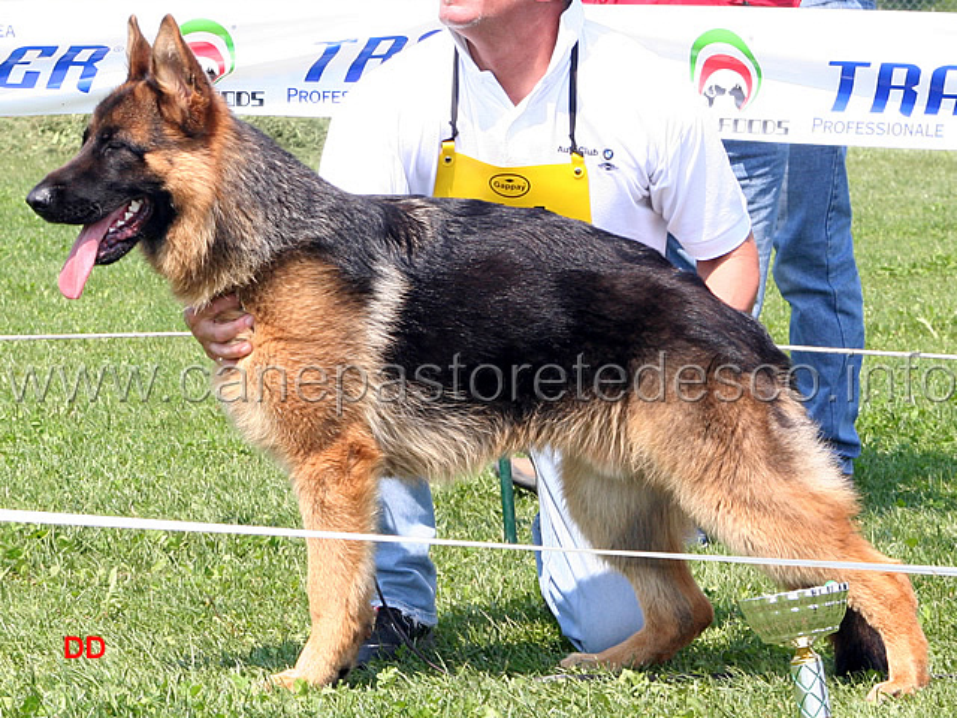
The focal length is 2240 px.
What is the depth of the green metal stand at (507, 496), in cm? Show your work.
Edges: (503, 458), (512, 544)
Real size ~ 33.2 cm
Size in the image = sqrt((512 - 503)**2 + (544 - 458)**2) = 86 px
Depth = focal length * real size / size in the image = 2240 * 33.2 / 86 = 864.7 cm
